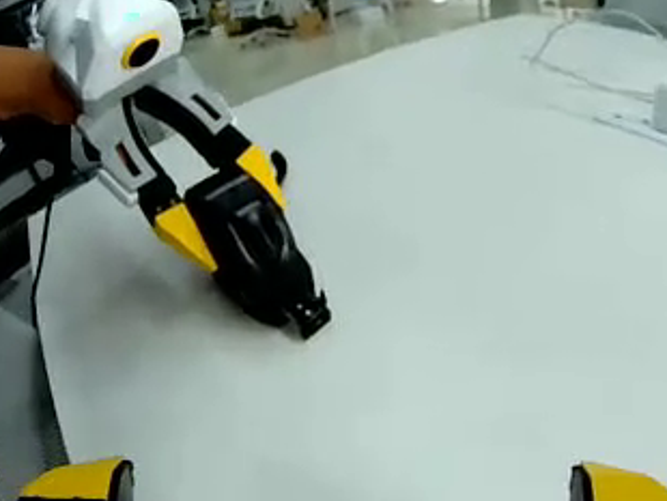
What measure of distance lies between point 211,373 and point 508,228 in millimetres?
226

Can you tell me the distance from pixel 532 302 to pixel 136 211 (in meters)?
0.382

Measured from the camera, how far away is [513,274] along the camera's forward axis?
280 millimetres

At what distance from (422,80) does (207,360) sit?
48.4 centimetres

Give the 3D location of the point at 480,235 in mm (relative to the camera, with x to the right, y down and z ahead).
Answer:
(105, -10, 315)

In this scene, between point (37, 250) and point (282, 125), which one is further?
point (282, 125)

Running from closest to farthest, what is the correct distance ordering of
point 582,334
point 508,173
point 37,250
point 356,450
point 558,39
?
1. point 356,450
2. point 582,334
3. point 508,173
4. point 37,250
5. point 558,39

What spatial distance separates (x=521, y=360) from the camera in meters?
0.227

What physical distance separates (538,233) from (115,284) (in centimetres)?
33.6

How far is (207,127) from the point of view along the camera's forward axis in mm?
285

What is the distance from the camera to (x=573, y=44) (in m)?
0.671

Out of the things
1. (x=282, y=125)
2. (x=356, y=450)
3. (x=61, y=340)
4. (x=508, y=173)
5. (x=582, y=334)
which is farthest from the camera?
(x=282, y=125)

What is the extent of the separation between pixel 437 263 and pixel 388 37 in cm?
379.1

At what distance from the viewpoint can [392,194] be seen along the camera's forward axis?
37.5 cm

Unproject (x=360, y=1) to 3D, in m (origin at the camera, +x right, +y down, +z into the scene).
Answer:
(0.266, -2.667, 4.362)

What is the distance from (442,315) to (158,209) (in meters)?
0.183

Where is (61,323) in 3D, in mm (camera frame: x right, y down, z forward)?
(-224, 61, 325)

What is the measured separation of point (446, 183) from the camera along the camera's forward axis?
37.5 centimetres

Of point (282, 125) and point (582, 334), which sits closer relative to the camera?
point (582, 334)

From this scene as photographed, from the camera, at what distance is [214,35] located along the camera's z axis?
4720 mm

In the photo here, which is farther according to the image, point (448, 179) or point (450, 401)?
point (448, 179)

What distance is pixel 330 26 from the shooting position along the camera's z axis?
4193 mm

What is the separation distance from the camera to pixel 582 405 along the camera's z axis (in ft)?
0.645
